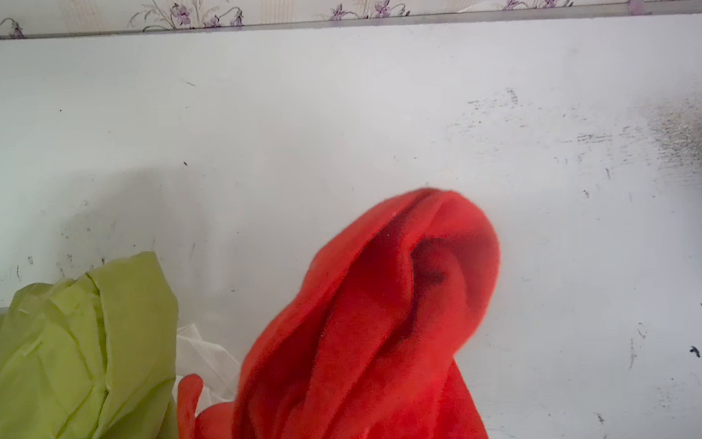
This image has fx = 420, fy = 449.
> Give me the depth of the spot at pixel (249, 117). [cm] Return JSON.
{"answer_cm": 44.2}
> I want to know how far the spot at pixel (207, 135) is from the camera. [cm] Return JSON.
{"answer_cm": 42.5}
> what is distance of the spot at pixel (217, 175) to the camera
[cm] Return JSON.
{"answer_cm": 41.7}
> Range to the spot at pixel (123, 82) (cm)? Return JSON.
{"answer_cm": 41.7}
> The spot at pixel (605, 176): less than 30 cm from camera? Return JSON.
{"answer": false}
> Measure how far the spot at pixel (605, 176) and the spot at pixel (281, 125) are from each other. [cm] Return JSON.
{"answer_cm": 37.2}
